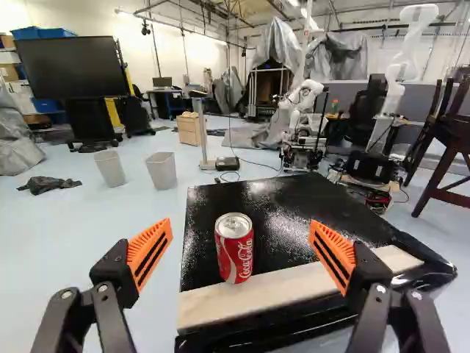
(1) Give me the width of the can at (235,248), please.
A: 0.12 metres
B: 0.06 metres
Solution: B
(2) What's the overall length of the can at (235,248)?
A: 0.06 metres
B: 0.21 metres
C: 0.12 metres
D: 0.04 metres
Solution: C
(3) What depth would a depth sensor at the camera report for the boxy wooden cabinet at (188,131)?
A: 3.55 metres
B: 6.88 metres
Solution: A
